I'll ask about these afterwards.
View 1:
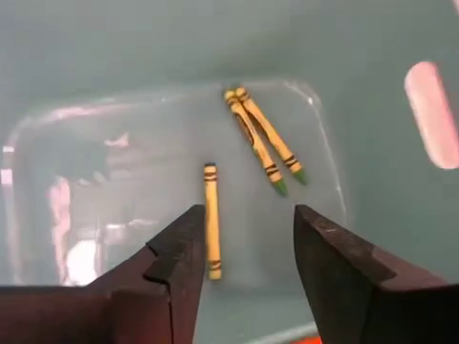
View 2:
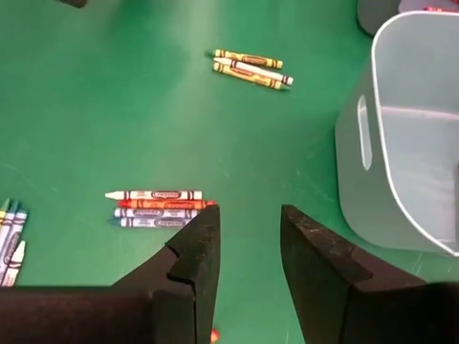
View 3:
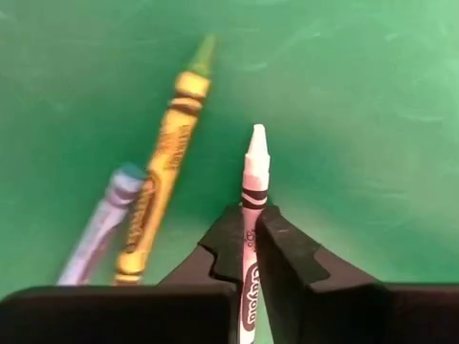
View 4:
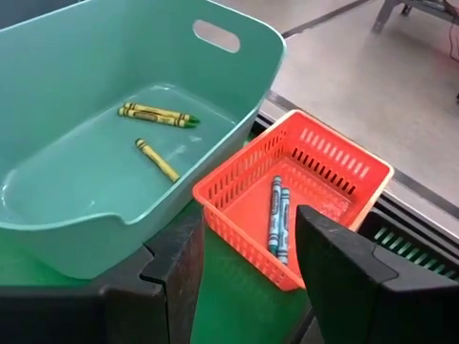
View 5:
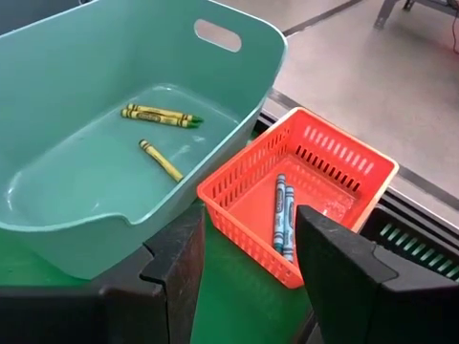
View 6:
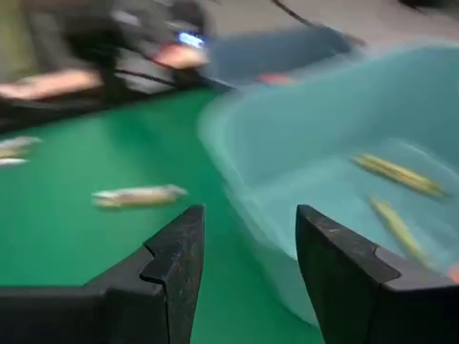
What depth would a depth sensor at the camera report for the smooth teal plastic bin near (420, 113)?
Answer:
35.0cm.
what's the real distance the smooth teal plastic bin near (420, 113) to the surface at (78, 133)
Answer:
45.8cm.
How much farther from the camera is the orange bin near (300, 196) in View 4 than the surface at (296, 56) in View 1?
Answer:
9.5cm.
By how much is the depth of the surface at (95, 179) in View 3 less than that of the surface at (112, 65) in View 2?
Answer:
25.2cm.
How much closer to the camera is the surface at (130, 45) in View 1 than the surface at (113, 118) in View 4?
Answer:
17.7cm.
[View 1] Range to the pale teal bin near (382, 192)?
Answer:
21.4cm.
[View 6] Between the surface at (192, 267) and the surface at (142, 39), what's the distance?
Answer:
50.6cm.
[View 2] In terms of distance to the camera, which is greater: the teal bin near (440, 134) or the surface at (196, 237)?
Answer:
The teal bin near (440, 134).
